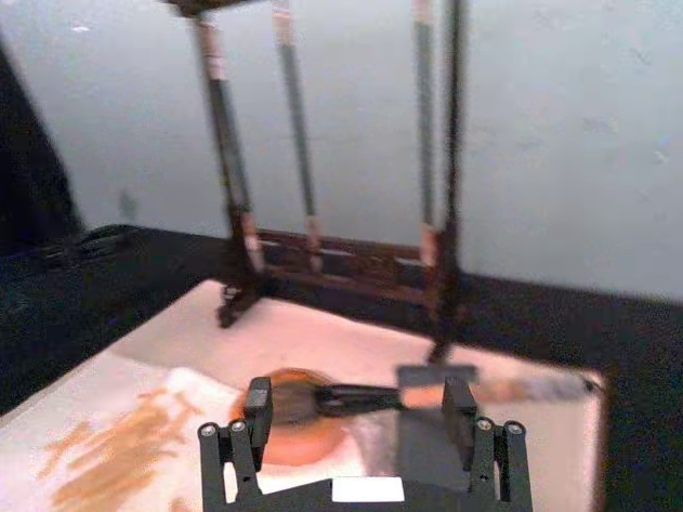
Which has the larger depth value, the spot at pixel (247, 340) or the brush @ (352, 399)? spot at pixel (247, 340)
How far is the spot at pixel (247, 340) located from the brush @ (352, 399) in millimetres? 179
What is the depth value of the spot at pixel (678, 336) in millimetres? 402
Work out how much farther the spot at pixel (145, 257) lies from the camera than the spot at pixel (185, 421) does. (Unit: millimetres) 363
